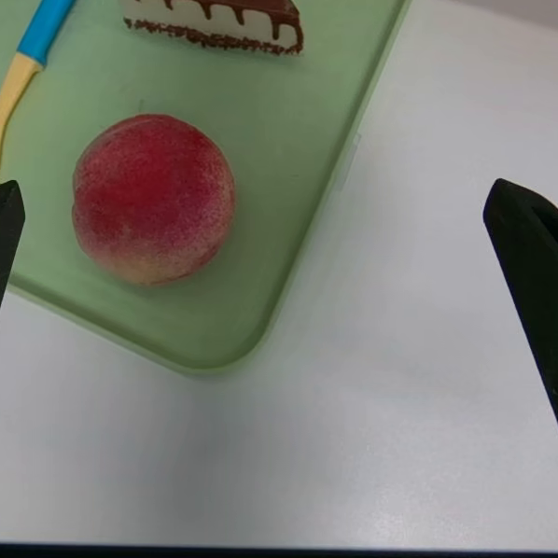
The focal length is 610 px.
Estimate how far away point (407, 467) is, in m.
0.269
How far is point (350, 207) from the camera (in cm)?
29.5
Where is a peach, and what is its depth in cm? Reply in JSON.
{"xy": [155, 190], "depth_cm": 23.7}
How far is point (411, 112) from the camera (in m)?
0.300
